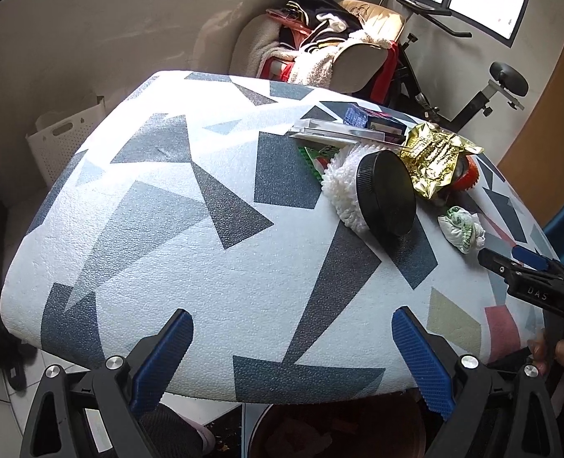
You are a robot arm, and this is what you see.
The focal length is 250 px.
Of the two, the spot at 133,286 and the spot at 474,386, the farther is the spot at 133,286.
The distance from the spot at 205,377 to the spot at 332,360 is 10 cm.
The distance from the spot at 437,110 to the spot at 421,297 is 101 cm.
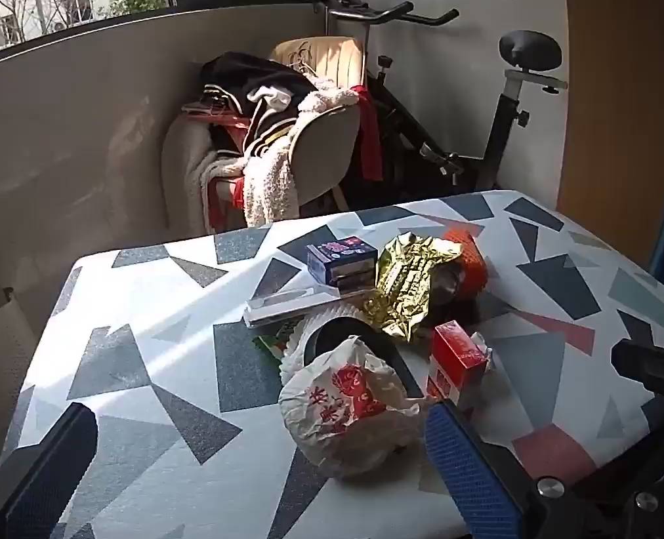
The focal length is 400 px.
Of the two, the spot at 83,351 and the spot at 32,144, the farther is the spot at 32,144.
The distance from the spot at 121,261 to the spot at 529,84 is 139 cm.
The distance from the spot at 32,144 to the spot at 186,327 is 90 cm.
